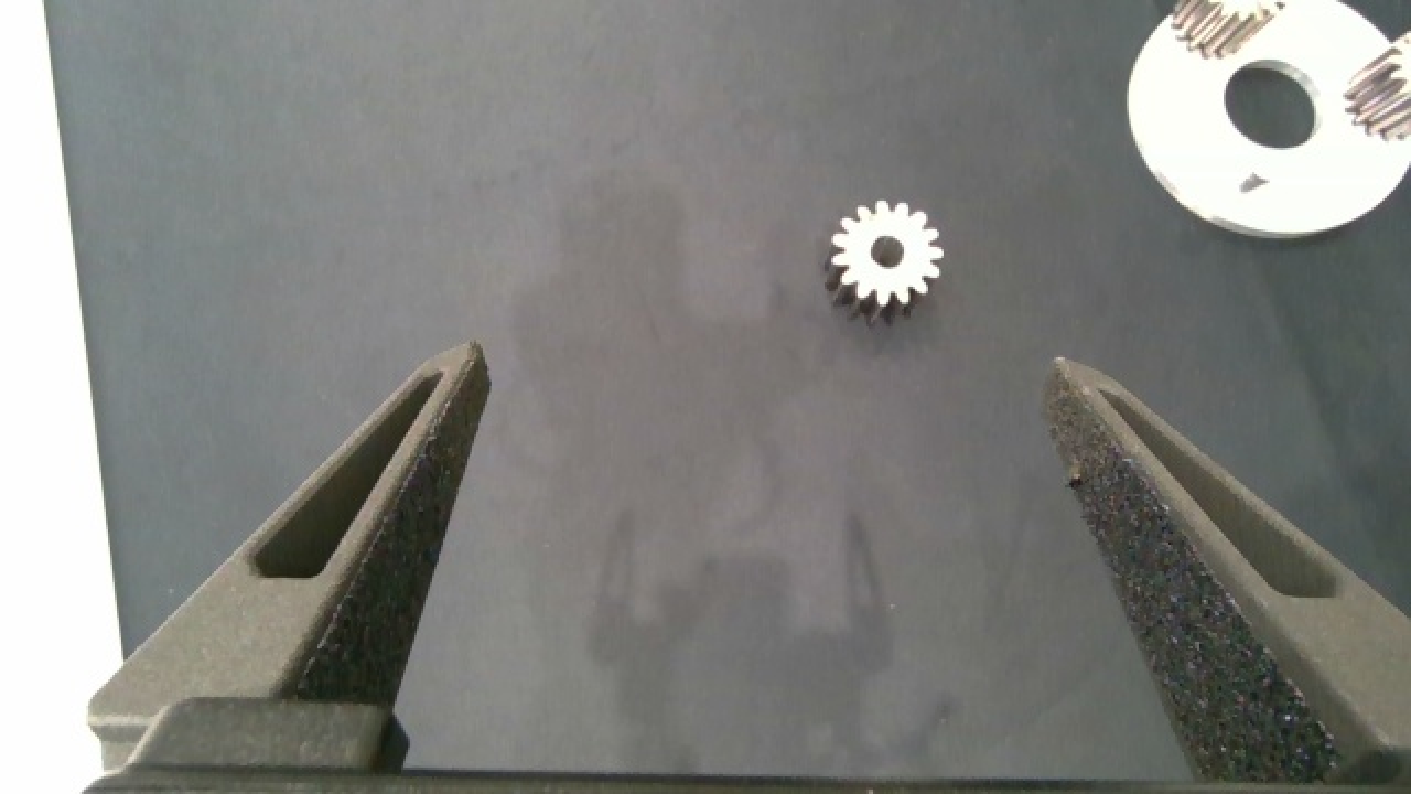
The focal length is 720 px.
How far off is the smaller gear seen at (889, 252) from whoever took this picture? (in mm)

341

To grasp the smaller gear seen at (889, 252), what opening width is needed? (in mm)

48

